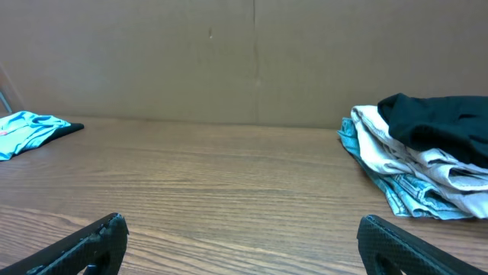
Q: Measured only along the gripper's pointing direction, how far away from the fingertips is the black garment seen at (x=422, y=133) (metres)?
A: 0.21
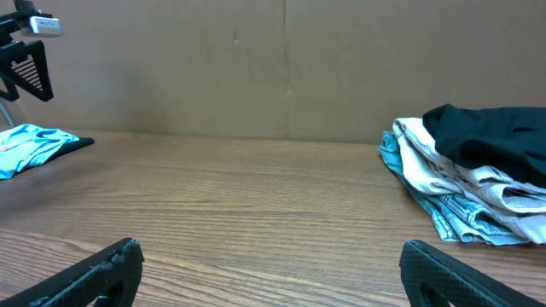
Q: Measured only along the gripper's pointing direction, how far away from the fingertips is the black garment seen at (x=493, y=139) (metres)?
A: 0.21
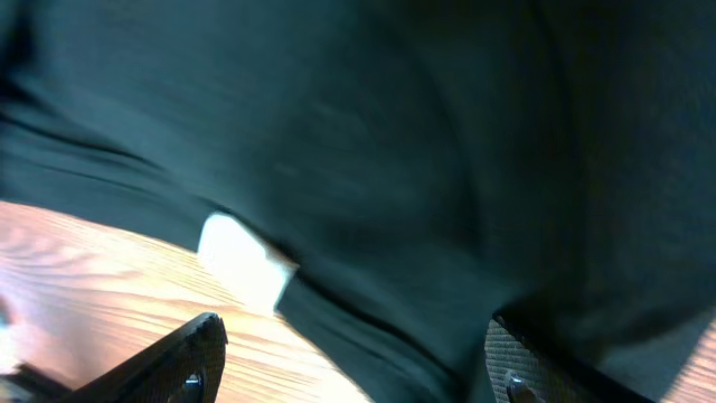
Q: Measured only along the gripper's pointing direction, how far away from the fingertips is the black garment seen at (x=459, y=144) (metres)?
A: 0.04
